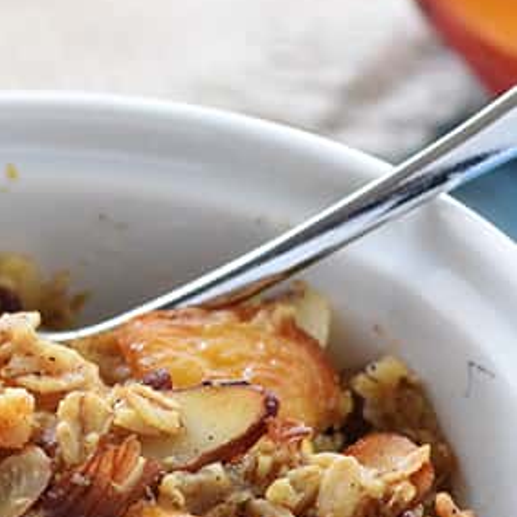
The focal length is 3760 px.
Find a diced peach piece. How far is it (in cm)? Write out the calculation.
Position in the image: (239, 356)
Endpoints: (125, 325), (338, 385)
Span in the image = √((338 − 125)² + (385 − 325)²) = 221 px
Real span ≈ 2.4 cm
Distance from the camera = focal length × real span ÷ span in the image = 3760 × 2.4 ÷ 221 = 40.8 cm
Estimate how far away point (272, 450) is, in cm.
40.2
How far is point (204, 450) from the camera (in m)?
0.402
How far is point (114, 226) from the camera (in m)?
0.436
